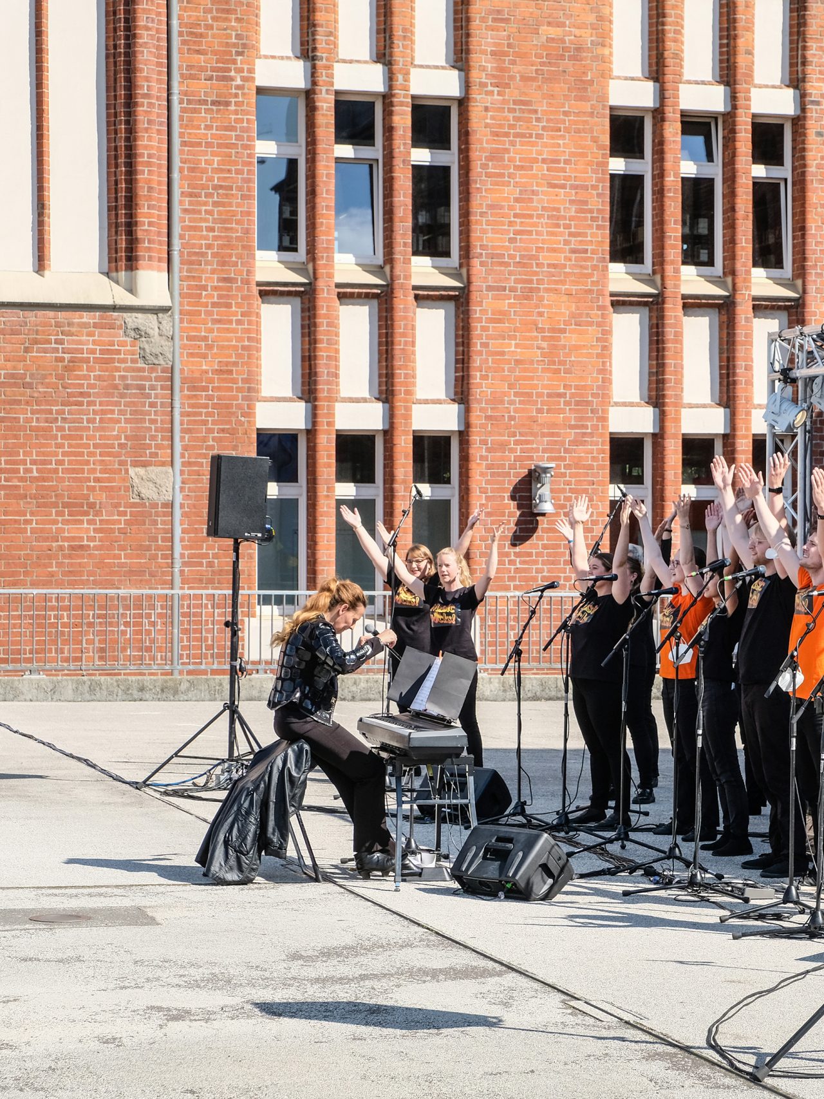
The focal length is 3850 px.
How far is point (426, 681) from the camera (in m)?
20.344
